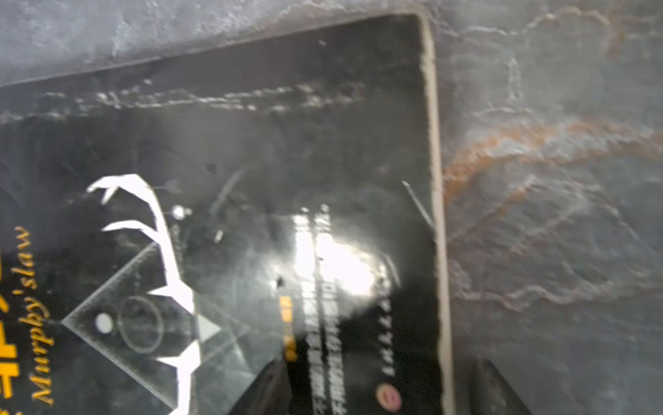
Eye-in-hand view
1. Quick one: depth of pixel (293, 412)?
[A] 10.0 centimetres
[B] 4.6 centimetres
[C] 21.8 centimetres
[A] 10.0 centimetres
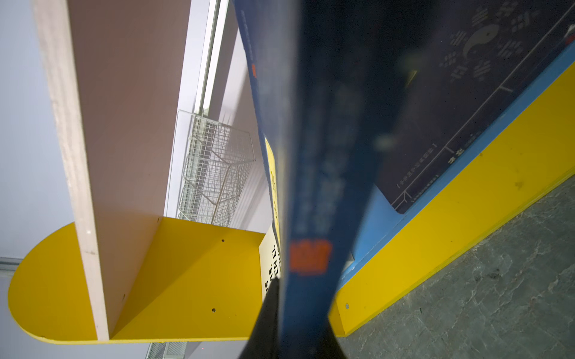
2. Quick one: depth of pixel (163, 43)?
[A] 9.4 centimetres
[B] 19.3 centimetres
[B] 19.3 centimetres
